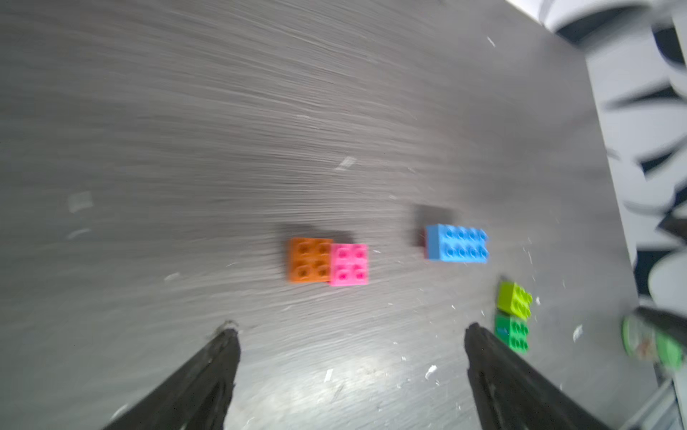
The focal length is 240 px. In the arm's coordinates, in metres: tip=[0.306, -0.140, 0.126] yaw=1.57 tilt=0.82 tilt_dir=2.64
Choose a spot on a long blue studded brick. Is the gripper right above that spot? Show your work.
Long blue studded brick: pixel (454, 244)
Going straight down, the gripper lands at: (287, 304)
Offset right in the image: about 0.148 m
Offset up in the image: about 0.046 m
Image right, in the arm's axes = (cos(yaw), sin(yaw)) = (cos(1.57), sin(1.57)) = (0.001, 1.000)
Image up, in the arm's axes = (-sin(yaw), cos(yaw)) = (-1.000, 0.001)
Move = offset right * image right + offset up * image up = 0.148 * (0.001, 1.000) + 0.046 * (-1.000, 0.001) = (-0.046, 0.148) m
Goal = tip + move = (0.306, -0.140) + (-0.046, 0.148) = (0.260, 0.008) m
Distance to move = sqrt((-0.046)^2 + 0.148^2) = 0.155 m
Lined up (within 0.02 m)? 0.155 >= 0.02, so no
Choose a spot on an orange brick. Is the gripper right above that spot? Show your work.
Orange brick: pixel (308, 251)
Going straight down, the gripper lands at: (287, 304)
Offset right in the image: about 0.011 m
Offset up in the image: about 0.038 m
Image right, in the arm's axes = (cos(yaw), sin(yaw)) = (cos(1.57), sin(1.57)) = (0.001, 1.000)
Image up, in the arm's axes = (-sin(yaw), cos(yaw)) = (-1.000, 0.001)
Move = offset right * image right + offset up * image up = 0.011 * (0.001, 1.000) + 0.038 * (-1.000, 0.001) = (-0.038, 0.011) m
Goal = tip + move = (0.306, -0.140) + (-0.038, 0.011) = (0.268, -0.129) m
Distance to move = sqrt((-0.038)^2 + 0.011^2) = 0.040 m
Lined up (within 0.02 m)? 0.040 >= 0.02, so no
